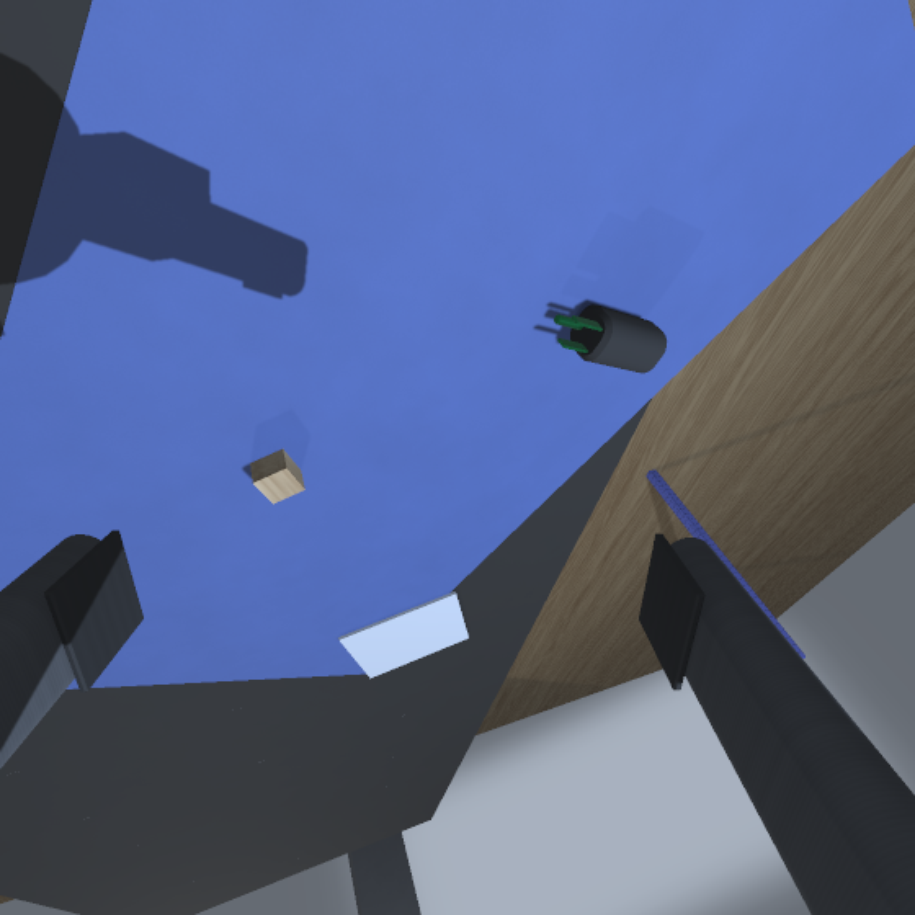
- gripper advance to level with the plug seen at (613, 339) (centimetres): 16.6
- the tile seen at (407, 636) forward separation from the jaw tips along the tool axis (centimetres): 27.7
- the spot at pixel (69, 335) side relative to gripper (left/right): left
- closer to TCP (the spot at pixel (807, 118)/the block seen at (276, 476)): block seen at (276, 476)
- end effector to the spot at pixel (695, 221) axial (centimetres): 18.8
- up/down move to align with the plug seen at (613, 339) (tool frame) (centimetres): 1.3 up
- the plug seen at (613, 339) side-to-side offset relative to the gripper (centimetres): 9.0 right
